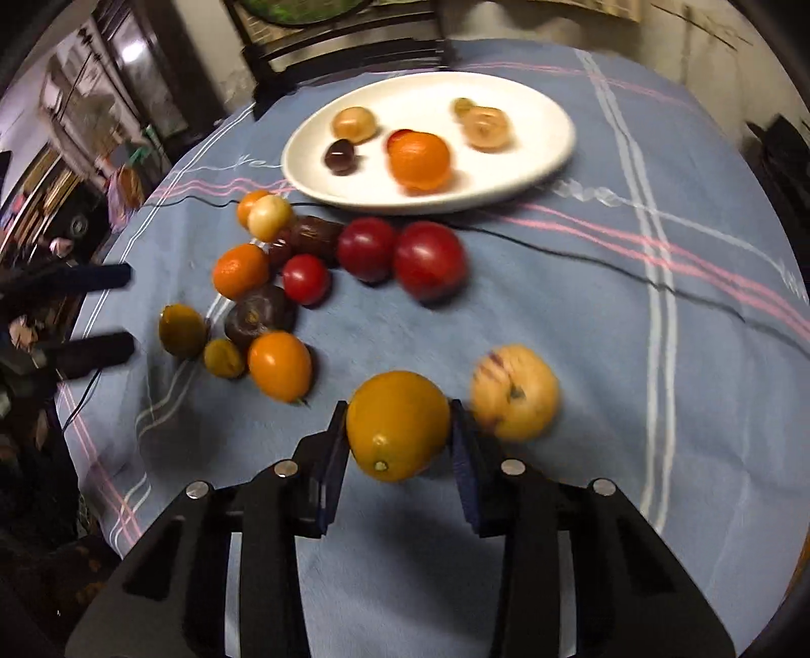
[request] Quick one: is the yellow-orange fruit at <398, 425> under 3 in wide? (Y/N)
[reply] Y
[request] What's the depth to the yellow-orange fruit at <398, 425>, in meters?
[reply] 0.092 m
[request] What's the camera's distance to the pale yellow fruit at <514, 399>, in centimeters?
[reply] 11.6 cm
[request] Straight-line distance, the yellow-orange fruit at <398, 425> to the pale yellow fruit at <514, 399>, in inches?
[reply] 2.0 in
